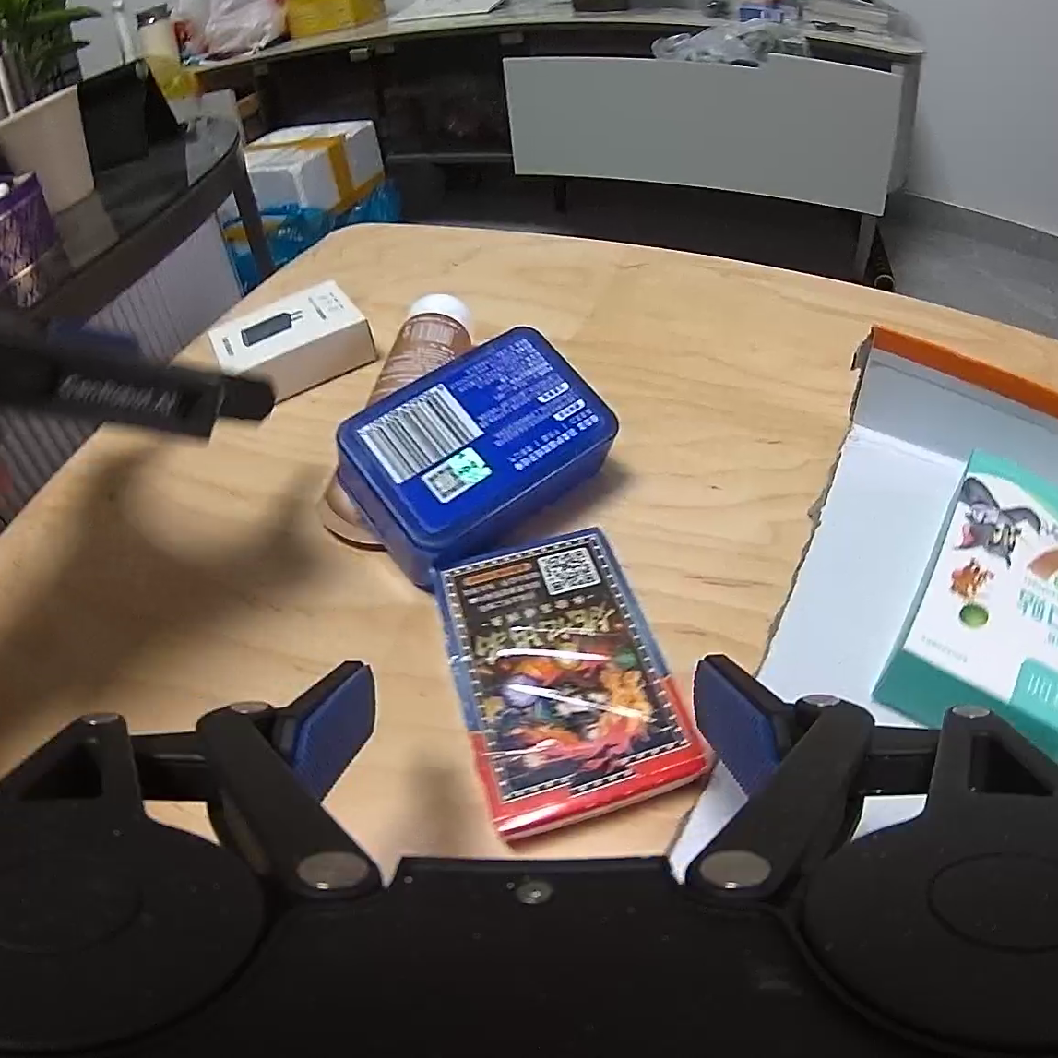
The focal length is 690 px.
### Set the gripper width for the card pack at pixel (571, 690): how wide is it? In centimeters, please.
5.8 cm

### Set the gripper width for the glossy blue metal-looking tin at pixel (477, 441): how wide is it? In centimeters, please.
6.2 cm

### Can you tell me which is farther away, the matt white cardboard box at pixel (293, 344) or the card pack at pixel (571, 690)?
The matt white cardboard box

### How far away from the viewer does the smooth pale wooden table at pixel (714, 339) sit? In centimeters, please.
33.0 cm

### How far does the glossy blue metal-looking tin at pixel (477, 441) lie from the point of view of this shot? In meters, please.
0.231 m

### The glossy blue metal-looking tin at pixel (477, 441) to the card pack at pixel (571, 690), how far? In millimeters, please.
91 mm

